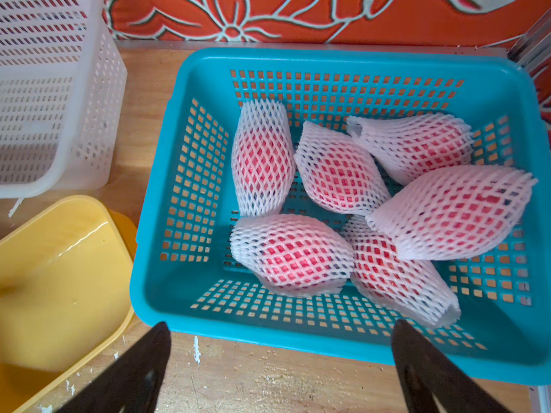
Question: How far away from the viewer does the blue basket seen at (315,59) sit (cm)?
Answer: Maybe 23.5 cm.

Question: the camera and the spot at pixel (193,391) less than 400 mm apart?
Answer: Yes.

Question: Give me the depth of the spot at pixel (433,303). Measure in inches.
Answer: The depth is 7.4 in.

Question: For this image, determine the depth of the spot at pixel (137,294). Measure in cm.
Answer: It's roughly 20.2 cm from the lens.

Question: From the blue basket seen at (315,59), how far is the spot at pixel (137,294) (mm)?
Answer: Around 267 mm, point to point.

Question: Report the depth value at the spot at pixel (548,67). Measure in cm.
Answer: It's 31.6 cm away.

